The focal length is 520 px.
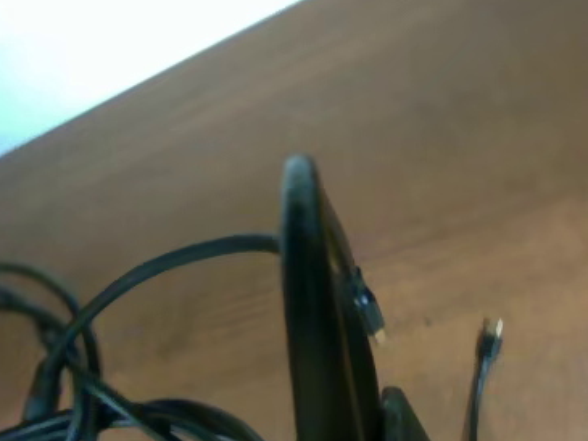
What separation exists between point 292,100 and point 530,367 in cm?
39.6

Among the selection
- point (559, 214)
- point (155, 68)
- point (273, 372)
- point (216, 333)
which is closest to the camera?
point (559, 214)

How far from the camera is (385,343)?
1.409 feet

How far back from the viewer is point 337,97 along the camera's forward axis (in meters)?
0.585

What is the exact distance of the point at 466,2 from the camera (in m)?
0.553

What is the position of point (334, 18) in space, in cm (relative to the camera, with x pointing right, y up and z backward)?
(5.1, 25.2, -64.9)

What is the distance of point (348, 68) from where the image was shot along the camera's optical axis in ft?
1.955

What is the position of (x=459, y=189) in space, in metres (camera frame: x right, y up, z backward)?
(0.150, 0.028, -0.457)

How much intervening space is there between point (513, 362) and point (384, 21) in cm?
41.6

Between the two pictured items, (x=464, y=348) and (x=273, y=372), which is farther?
(x=273, y=372)

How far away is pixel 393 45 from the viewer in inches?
22.76

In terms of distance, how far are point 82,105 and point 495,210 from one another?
2.120 feet

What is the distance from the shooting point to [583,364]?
34.6 cm

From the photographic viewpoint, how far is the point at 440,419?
0.381 m

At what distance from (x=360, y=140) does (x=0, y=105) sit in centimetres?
56.6

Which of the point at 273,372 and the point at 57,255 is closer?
the point at 273,372

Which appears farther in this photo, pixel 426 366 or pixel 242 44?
pixel 242 44

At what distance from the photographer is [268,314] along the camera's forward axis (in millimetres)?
502

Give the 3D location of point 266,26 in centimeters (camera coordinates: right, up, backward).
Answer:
(-3.4, 25.9, -70.9)

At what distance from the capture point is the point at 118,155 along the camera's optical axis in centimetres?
73.9

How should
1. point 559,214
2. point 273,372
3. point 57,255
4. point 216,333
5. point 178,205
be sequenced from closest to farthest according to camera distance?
point 559,214 < point 273,372 < point 216,333 < point 178,205 < point 57,255

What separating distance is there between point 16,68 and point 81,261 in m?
0.296

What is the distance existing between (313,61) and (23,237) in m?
0.457
